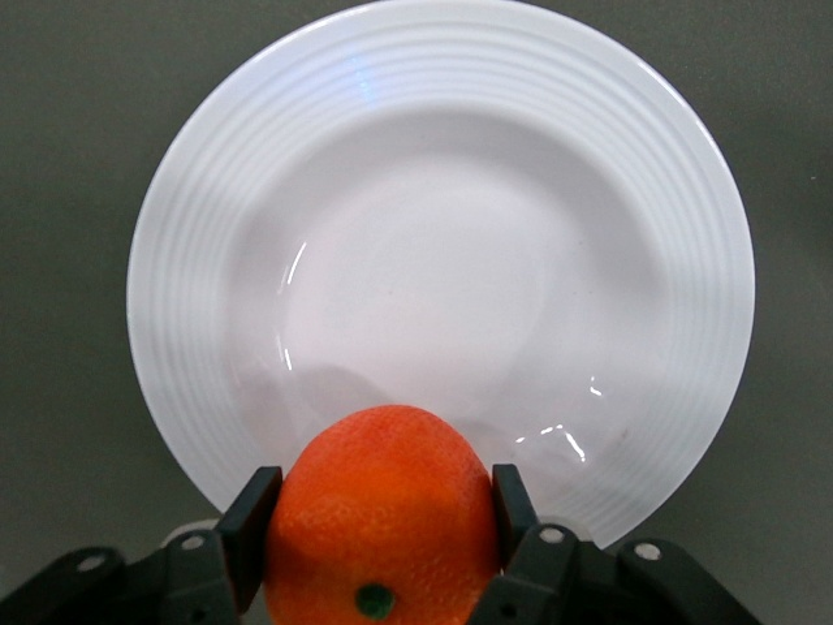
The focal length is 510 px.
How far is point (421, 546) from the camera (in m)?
0.124
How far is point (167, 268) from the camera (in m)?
0.169
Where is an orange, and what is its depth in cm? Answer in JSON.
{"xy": [383, 534], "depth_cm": 12.4}
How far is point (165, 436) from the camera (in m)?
0.185
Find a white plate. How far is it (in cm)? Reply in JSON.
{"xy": [449, 207], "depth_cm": 19.1}
